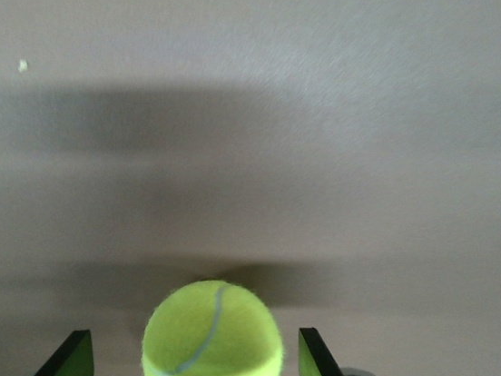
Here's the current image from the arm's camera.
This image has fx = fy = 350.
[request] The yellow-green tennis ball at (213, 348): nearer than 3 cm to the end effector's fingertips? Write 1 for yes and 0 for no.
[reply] 1
